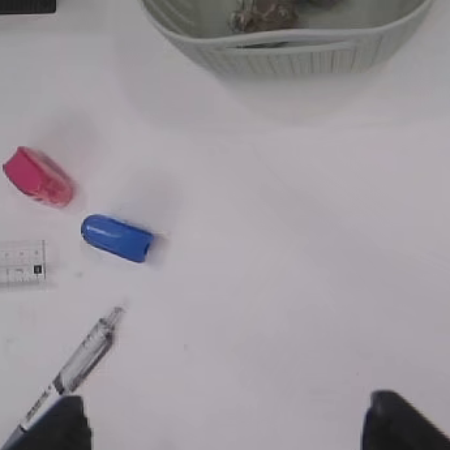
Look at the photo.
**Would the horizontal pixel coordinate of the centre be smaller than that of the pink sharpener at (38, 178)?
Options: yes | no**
no

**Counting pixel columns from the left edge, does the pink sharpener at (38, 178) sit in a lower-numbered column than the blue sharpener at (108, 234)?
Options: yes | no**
yes

